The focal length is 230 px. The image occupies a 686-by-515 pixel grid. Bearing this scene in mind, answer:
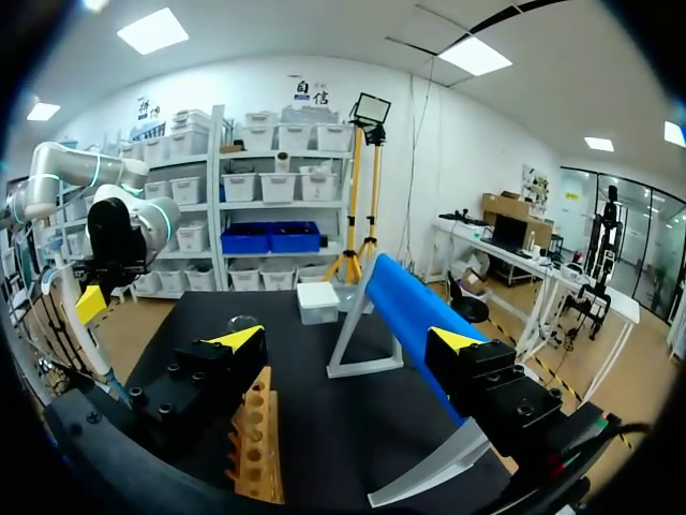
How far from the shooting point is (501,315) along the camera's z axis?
74.78 inches

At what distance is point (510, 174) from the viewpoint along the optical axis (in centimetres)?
291.0

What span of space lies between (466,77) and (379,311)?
302.6 centimetres

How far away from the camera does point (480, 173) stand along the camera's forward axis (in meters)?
2.750

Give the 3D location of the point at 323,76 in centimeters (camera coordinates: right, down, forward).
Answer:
(-26.4, -188.3, 192.2)

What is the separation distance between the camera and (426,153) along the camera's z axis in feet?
8.137

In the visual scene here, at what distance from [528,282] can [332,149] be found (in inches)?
130.59

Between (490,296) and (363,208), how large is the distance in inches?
64.70

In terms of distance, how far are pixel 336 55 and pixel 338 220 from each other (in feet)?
6.333

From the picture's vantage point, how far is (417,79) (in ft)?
7.034

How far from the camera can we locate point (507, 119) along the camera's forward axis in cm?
260.6

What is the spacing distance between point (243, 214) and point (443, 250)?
2.513m

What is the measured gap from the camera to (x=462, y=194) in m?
2.771

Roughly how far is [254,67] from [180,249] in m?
2.036

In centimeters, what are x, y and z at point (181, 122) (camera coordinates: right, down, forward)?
(-141.6, -108.8, 131.2)

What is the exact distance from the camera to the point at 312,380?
1.309ft

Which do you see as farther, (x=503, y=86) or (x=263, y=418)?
(x=503, y=86)

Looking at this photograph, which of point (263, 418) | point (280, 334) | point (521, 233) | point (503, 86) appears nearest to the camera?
point (263, 418)

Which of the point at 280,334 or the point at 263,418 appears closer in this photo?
the point at 263,418

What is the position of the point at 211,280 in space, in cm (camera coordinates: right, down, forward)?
(-126.7, 28.2, 183.1)

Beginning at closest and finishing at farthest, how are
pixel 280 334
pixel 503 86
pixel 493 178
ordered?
pixel 280 334 < pixel 503 86 < pixel 493 178

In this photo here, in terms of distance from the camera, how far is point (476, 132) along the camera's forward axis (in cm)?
254.9

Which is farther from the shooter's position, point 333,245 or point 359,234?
point 359,234
